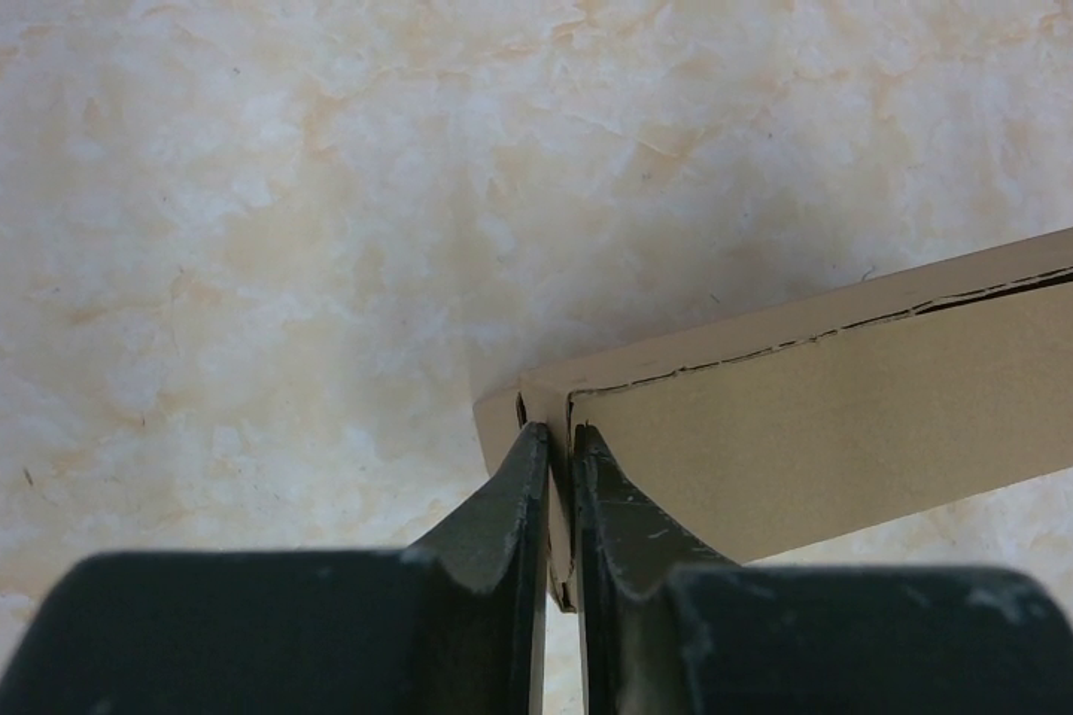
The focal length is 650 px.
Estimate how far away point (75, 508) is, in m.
0.31
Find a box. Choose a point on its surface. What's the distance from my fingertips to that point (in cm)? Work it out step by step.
Where the fingertips would meet: at (563, 441), depth ≈ 14.9 cm
Box: at (830, 413), depth ≈ 18.6 cm
Ahead = object depth − fingertip depth = 18.6 − 14.9 = 3.7 cm
Right of the fingertips ≈ 7.7 cm
Down from the fingertips ≈ -0.3 cm
Straight-line distance = √(ahead² + right² + down²) = √(3.7² + 7.7² + (-0.3)²) = 8.5 cm
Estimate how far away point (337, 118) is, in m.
0.35
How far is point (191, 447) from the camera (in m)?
0.32
